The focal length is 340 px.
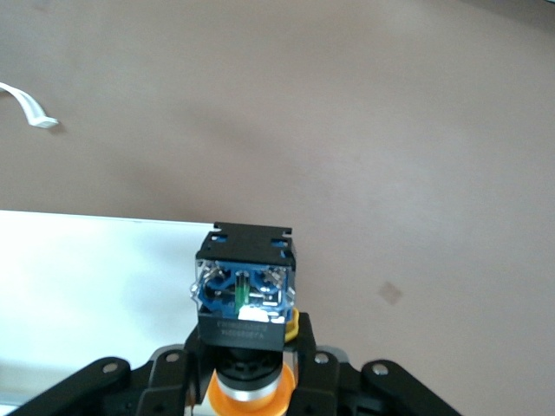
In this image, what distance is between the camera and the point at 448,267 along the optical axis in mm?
477

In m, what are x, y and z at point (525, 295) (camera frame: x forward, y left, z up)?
(0.468, -0.346, -0.121)

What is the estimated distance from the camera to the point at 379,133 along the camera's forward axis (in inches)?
19.03

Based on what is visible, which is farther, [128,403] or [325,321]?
[325,321]

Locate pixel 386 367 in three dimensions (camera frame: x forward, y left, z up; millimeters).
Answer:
(108, -34, -51)

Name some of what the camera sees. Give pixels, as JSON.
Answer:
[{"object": "yellow button", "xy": [252, 405]}]

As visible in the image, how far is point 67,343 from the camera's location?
333 millimetres

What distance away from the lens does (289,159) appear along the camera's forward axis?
495 mm

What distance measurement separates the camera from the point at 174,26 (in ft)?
1.669

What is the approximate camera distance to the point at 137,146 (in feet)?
1.690

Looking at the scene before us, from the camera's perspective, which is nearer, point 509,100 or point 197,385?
point 197,385

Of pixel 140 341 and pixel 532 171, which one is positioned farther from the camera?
pixel 532 171

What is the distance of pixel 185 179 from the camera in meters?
0.509

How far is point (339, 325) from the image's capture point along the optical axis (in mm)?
492

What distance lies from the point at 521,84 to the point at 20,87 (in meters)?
0.756

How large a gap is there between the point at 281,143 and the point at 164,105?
0.623ft

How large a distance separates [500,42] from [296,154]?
0.327 metres

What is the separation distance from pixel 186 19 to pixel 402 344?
0.583 m
